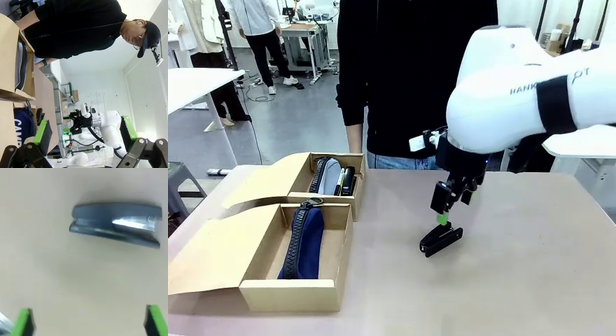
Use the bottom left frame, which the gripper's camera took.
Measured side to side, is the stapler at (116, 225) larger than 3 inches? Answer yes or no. No
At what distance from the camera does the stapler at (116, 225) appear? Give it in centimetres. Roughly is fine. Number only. 25
